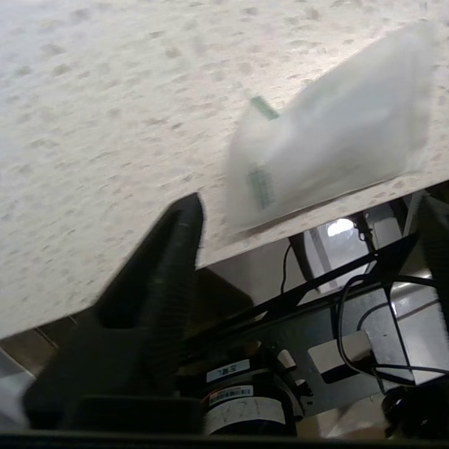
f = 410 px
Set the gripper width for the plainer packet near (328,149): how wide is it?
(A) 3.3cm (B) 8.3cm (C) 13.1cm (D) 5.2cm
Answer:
D
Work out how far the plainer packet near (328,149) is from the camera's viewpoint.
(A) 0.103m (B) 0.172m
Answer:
B
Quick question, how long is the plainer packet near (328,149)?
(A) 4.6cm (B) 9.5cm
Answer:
B
